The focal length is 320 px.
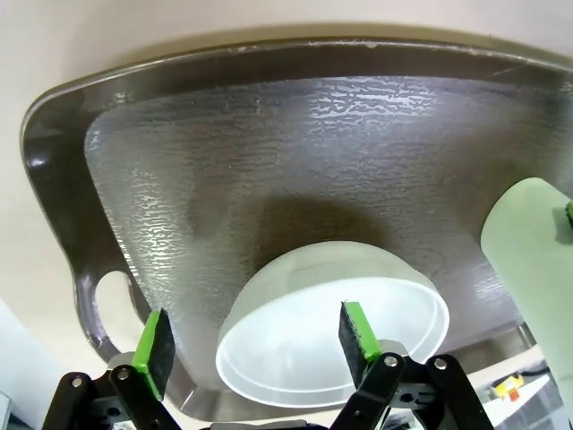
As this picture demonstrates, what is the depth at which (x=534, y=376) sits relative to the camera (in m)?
0.80

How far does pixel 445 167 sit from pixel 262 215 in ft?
0.32

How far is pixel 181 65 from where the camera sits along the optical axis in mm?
94

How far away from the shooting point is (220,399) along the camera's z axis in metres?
0.26

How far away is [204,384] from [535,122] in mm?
313

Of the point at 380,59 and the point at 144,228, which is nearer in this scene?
the point at 380,59

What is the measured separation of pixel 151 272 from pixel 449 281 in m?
0.20

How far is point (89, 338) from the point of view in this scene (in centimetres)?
15.5

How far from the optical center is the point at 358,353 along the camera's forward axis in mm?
113

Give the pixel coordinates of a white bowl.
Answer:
(331, 331)

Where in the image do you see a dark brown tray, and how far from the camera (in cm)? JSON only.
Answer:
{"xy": [269, 161], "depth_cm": 14.2}

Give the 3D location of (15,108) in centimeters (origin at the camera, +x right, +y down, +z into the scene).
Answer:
(-12.7, -5.4, 11.3)

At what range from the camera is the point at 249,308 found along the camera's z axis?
127 millimetres

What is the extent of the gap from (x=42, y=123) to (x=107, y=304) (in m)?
0.12

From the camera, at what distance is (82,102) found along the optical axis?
0.10 m

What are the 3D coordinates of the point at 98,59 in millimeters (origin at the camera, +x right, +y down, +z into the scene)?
(-75, -67, 109)

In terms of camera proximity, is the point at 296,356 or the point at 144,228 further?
the point at 296,356

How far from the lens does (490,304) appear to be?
0.23 metres

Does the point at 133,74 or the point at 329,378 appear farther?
the point at 329,378
